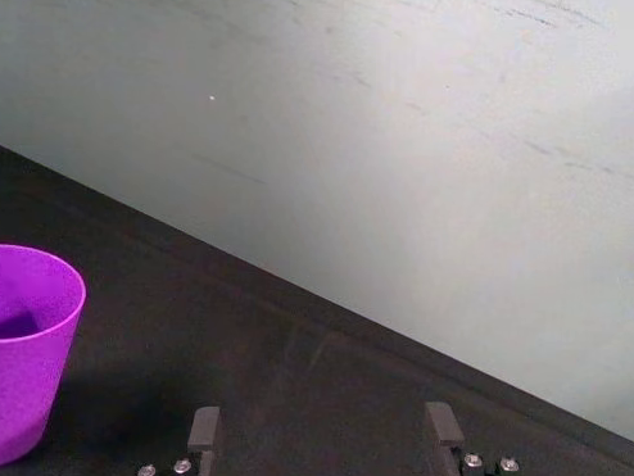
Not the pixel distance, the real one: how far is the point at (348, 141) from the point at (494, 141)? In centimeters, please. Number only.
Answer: 18.3
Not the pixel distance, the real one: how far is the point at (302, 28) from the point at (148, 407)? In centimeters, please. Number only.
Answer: 51.9
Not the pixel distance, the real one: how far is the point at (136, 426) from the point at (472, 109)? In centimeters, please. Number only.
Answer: 52.7
